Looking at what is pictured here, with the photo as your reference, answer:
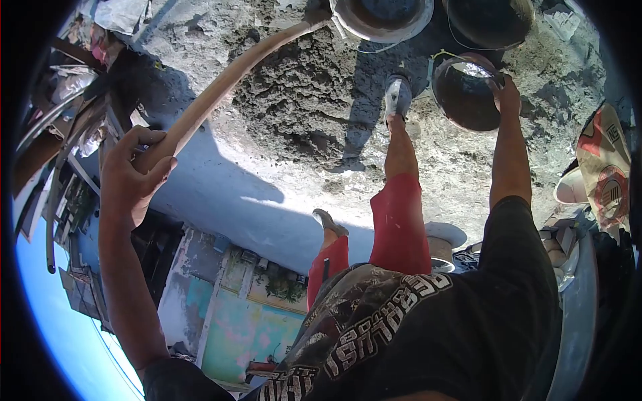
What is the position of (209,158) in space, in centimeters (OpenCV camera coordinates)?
(-103.6, -34.5, 155.8)

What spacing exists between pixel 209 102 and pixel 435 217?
1670 millimetres

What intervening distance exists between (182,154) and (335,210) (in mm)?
1538

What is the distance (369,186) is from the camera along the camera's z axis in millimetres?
1403

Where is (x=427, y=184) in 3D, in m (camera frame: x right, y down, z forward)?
(0.631, -0.093, 1.210)

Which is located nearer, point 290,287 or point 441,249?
point 441,249

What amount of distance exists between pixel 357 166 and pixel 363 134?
29.5 cm

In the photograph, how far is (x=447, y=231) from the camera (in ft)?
5.22

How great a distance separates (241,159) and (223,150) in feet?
0.54

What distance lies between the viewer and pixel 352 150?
1.11m

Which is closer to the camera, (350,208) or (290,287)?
(350,208)

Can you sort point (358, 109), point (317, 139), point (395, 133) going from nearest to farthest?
point (395, 133) → point (358, 109) → point (317, 139)

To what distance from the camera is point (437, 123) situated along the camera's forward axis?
822mm

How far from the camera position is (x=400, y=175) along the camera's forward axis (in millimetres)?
631

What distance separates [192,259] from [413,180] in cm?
534.5

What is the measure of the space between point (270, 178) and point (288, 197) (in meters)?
0.29

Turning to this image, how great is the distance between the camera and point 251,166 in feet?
4.87

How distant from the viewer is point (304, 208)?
1.88 m

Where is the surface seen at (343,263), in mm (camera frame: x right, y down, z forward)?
(54, 240, 741)

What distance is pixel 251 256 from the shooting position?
425.4cm

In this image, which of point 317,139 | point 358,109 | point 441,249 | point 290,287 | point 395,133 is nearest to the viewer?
point 395,133

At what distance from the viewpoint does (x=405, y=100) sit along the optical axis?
0.74 metres
